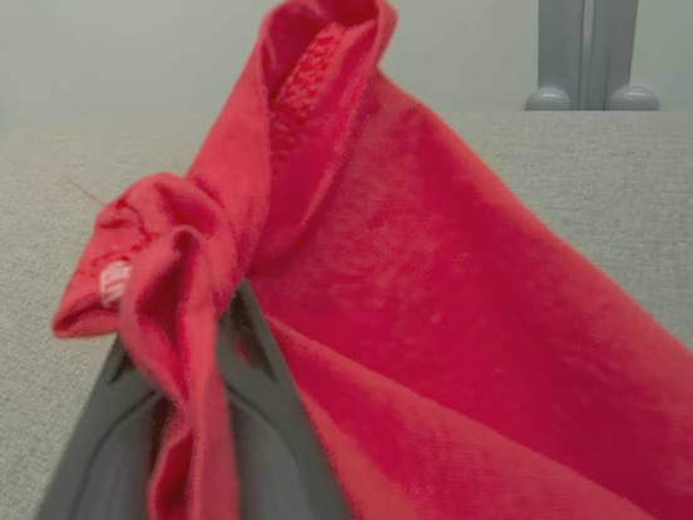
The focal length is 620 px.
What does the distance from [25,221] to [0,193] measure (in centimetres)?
6.9

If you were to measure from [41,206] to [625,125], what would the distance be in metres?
0.34

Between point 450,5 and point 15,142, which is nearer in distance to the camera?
point 15,142

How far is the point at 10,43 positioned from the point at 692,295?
97.4cm

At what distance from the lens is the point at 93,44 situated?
831 millimetres

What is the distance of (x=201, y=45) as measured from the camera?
2.531 ft

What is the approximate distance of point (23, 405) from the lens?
0.813ft

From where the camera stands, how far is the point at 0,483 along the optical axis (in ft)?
0.72

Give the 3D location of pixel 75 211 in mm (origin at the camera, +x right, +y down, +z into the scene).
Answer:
(-171, -31, 372)

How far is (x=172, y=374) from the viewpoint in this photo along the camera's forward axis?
7.7 centimetres

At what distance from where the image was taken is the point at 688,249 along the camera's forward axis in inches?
10.86

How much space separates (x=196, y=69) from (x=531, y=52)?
397 mm

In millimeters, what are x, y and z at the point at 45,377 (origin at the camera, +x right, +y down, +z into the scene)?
(-133, 55, 259)

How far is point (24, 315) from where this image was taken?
0.968 feet

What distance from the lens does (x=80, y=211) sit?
1.215 ft
